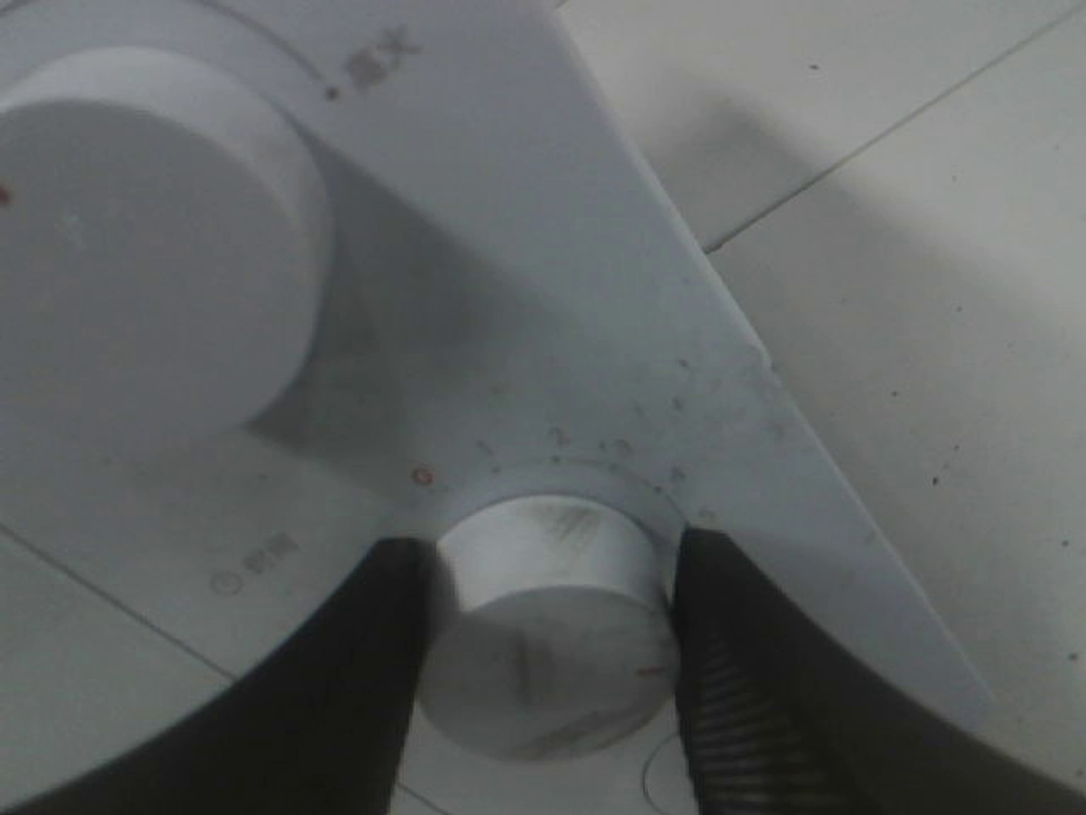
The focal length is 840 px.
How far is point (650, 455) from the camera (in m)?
0.119
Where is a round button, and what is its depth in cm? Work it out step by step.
Pixel: (167, 211)
Opposite edges: (166, 53), (166, 445)
Span in the image = 445 - 53 = 392 px
True span ≈ 3.9 cm
Depth = focal length · true span / span in the image = 840 · 3.9 / 392 = 8.4 cm
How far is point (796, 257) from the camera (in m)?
0.345
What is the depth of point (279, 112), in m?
0.089
